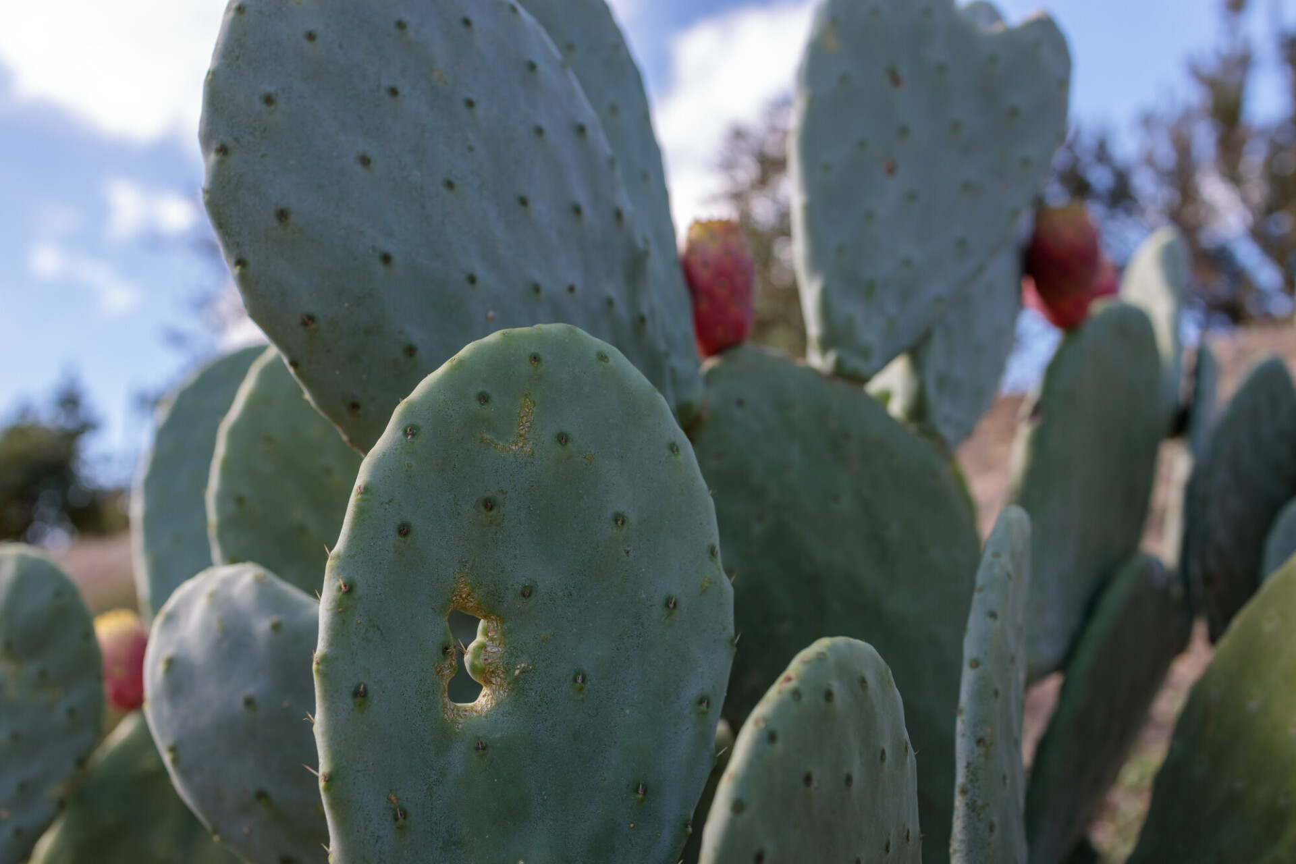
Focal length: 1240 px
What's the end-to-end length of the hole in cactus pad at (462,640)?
4.2 cm.
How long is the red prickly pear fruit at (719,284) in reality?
6.9 cm.
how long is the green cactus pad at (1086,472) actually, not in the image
23.5 cm.
